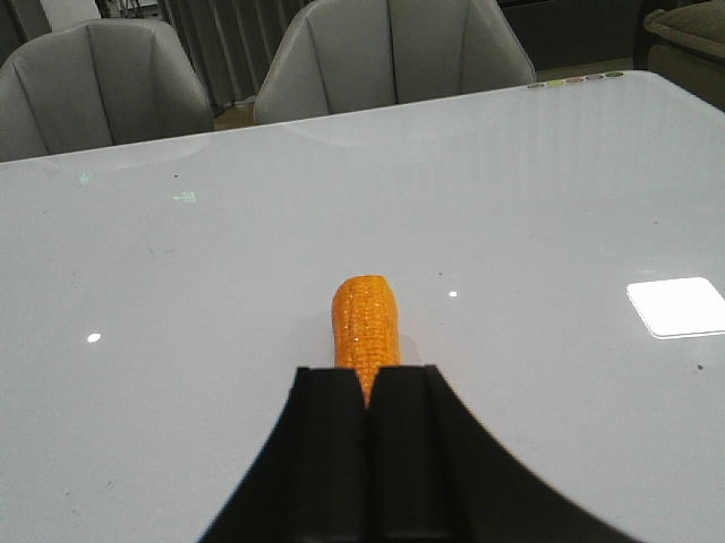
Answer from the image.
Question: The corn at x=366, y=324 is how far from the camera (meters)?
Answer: The depth is 0.335 m.

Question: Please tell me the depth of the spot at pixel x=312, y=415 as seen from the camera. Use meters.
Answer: I'd say 0.099 m.

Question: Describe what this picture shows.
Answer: A dark gripper reaches toward an orange, corn-shaped object on a shiny white table, with grey padded chairs behind it.

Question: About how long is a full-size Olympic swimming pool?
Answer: An Olympic swimming pool is 50 metres long.

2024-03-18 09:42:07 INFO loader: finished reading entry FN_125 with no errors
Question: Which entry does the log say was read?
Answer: The log says entry FN_125 was read.

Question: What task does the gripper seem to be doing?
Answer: Picking up the object on the table

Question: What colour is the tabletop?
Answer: White

